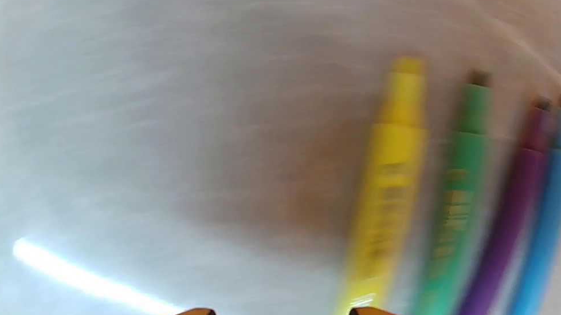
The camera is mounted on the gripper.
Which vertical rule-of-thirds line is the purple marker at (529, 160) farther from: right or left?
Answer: left
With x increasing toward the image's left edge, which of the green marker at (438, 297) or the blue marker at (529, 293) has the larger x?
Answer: the green marker
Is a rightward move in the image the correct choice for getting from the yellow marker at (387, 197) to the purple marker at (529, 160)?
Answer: yes
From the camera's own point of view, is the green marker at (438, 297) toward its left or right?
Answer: right
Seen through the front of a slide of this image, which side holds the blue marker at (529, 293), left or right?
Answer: right
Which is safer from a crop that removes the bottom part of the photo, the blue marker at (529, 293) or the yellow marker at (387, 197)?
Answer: the yellow marker
